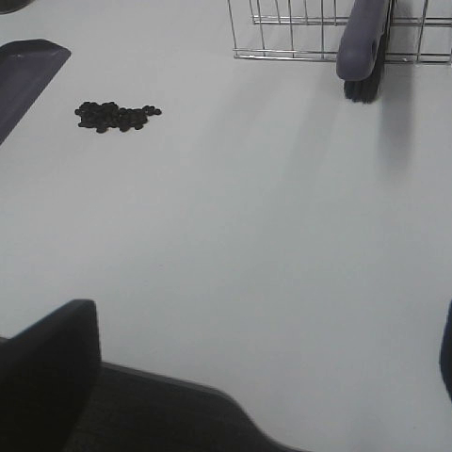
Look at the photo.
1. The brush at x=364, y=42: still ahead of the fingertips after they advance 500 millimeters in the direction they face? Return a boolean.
False
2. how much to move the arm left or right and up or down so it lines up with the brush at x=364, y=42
76 millimeters right; 62 millimeters up
